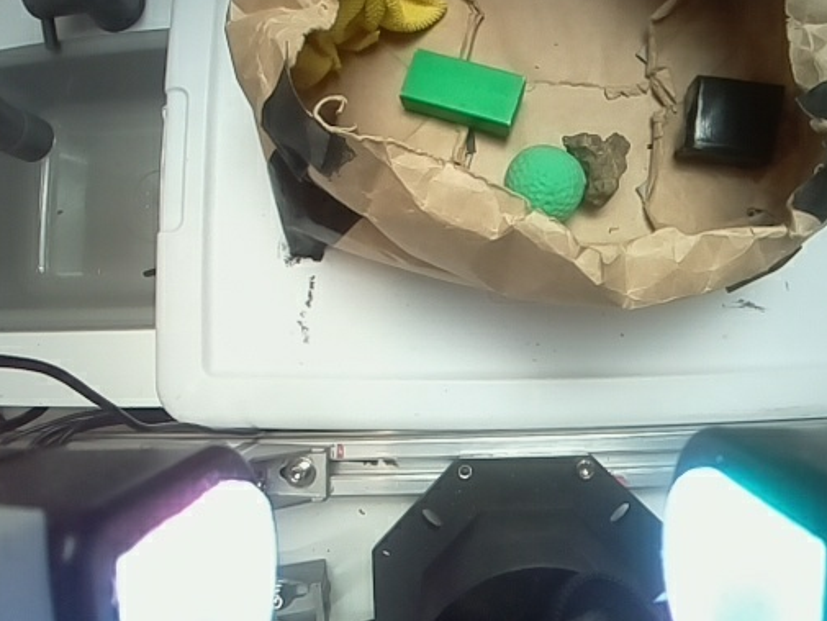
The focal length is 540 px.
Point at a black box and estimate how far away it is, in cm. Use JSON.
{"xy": [731, 117], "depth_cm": 27.0}
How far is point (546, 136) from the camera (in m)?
0.299
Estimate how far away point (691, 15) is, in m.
0.298
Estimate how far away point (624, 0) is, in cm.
30.2
